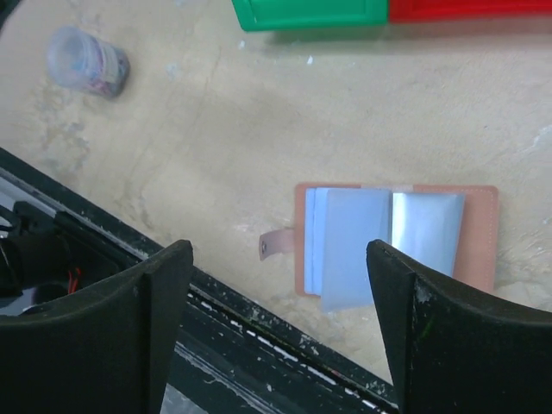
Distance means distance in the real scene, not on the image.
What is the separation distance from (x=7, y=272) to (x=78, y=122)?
0.188 metres

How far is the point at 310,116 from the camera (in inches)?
11.80

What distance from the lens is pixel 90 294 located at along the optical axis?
8.6cm

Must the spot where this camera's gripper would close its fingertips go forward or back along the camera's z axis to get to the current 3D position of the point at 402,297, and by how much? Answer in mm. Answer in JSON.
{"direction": "back", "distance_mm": 40}

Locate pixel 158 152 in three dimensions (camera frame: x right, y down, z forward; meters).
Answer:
(-0.134, -0.064, 0.366)

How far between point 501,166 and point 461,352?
0.224m

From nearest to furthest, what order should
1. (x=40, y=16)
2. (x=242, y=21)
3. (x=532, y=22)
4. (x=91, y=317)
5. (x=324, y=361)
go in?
1. (x=91, y=317)
2. (x=532, y=22)
3. (x=242, y=21)
4. (x=324, y=361)
5. (x=40, y=16)

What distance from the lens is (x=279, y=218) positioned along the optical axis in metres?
0.320

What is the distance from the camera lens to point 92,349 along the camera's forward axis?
0.073 meters

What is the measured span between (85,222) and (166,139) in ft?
0.536

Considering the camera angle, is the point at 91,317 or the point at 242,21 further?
the point at 242,21

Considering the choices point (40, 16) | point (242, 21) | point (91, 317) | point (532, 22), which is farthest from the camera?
point (40, 16)

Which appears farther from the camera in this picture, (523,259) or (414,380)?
(523,259)

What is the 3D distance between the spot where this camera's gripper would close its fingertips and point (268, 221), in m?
0.175

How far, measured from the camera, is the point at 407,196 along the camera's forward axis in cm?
27.4

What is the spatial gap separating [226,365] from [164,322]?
26.5cm

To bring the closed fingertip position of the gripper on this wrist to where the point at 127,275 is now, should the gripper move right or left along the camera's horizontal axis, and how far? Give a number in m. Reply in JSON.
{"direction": "left", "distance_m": 0.045}

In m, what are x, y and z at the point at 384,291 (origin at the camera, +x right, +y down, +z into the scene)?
(0.039, 0.030, 0.128)

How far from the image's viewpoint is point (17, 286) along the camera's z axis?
1.110 ft

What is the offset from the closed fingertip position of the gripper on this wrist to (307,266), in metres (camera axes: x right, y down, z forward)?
(0.025, 0.035, 0.162)

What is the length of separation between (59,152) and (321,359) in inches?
15.75

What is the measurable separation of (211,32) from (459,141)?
0.815ft

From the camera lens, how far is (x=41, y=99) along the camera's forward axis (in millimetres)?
428

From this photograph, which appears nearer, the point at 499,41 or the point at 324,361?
the point at 499,41

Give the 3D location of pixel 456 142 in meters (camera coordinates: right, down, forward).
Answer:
(0.134, -0.053, 0.258)

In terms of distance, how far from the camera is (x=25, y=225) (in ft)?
1.462

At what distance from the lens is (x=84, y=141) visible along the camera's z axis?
1.332ft
